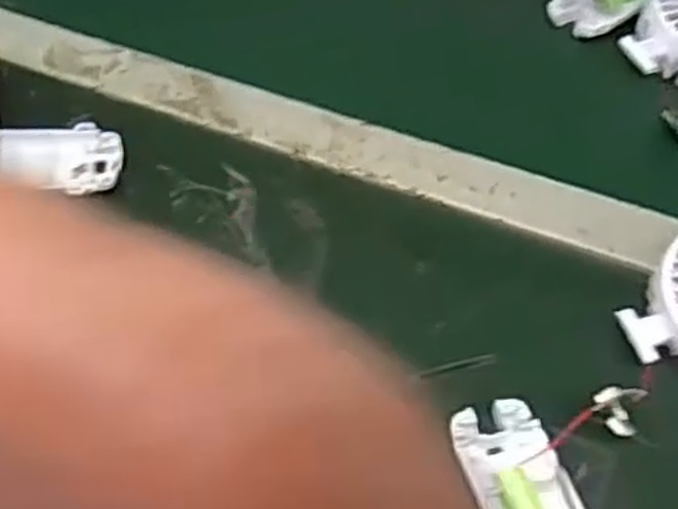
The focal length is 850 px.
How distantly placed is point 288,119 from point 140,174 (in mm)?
103

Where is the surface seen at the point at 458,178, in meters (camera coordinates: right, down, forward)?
(0.068, -0.046, 0.538)

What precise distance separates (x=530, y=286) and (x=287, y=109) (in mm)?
187

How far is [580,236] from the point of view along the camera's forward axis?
1.762 ft

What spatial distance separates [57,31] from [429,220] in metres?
0.284

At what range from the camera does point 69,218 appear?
0.492 metres

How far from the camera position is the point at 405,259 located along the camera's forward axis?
51.2 cm

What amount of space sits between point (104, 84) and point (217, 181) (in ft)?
0.366

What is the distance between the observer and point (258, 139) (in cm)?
54.2

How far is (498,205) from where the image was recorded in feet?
1.768

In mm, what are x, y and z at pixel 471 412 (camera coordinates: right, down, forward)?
(64, 81, 450)

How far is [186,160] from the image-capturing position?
531mm

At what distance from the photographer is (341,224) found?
0.521 metres

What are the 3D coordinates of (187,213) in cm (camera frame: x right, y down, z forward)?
(-9.5, -2.5, 51.3)

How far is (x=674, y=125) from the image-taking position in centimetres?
57.5

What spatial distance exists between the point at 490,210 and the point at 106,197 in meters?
0.233

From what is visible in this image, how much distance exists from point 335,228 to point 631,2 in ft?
0.875

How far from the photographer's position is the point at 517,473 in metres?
0.437
